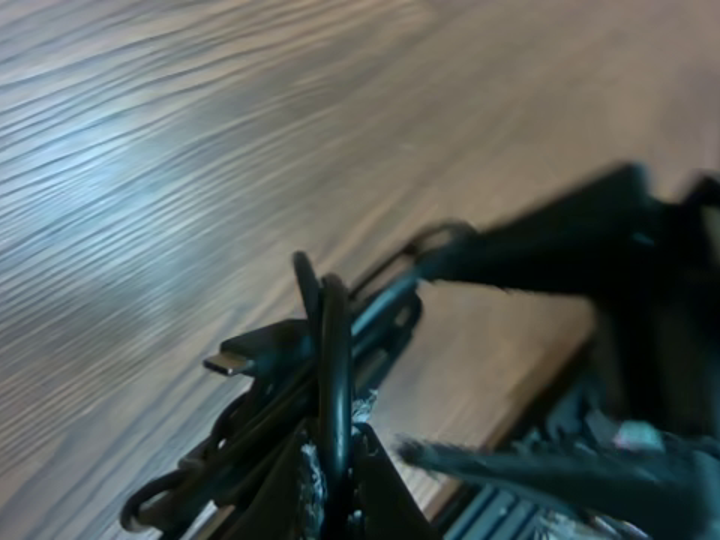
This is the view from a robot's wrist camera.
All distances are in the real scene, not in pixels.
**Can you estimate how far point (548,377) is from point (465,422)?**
94 mm

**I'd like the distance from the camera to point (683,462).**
117 mm

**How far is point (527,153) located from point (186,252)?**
288 mm

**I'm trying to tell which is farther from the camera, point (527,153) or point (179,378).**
point (527,153)

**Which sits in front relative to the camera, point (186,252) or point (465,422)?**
point (186,252)

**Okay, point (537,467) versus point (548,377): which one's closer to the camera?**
point (537,467)

